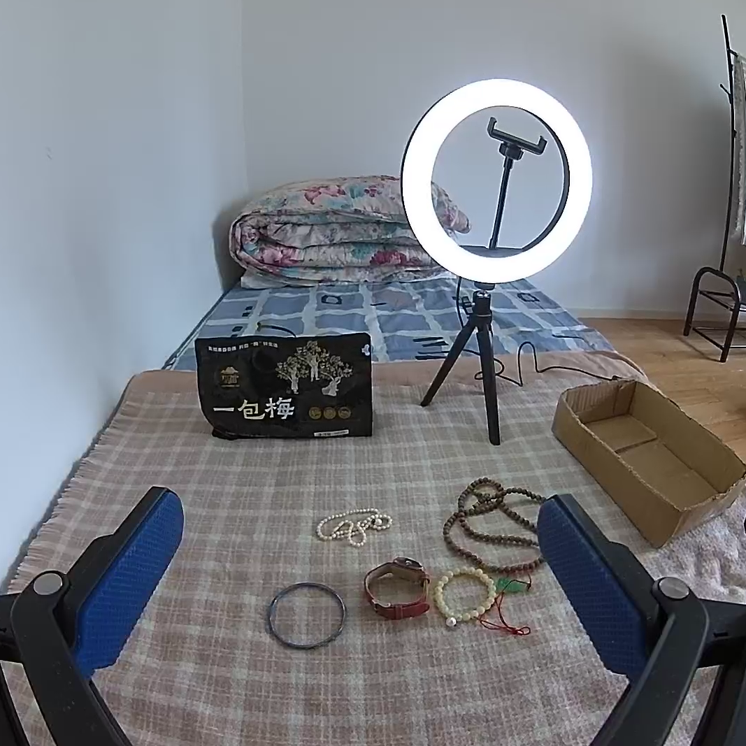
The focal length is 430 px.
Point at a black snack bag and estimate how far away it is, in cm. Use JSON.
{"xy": [259, 386], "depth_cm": 56.1}
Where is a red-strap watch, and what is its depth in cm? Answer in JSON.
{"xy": [407, 569], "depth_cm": 36.3}
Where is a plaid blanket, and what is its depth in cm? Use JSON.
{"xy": [465, 723], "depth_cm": 23.6}
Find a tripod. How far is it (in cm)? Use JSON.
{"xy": [512, 149], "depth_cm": 42.4}
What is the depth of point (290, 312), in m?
1.104
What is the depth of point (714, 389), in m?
1.246
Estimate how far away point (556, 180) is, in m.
1.637
